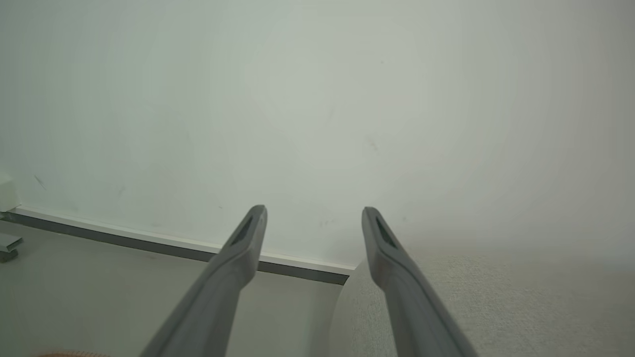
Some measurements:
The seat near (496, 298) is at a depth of 0.277m.
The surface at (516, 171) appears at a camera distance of 0.543m.
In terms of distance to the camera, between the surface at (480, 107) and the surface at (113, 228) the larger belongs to the surface at (113, 228).
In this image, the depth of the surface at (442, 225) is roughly 0.623m.
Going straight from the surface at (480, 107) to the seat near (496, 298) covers 0.394m.
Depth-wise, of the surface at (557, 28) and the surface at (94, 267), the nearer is the surface at (557, 28).
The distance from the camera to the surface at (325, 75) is 0.491m.
